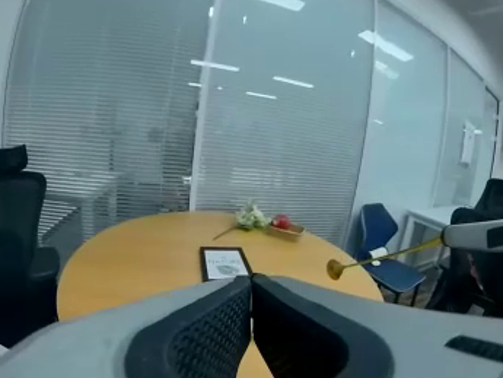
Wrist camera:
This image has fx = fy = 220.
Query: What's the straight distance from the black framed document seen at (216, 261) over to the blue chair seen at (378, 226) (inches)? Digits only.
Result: 49.3
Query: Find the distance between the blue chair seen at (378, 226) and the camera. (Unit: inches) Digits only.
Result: 53.8
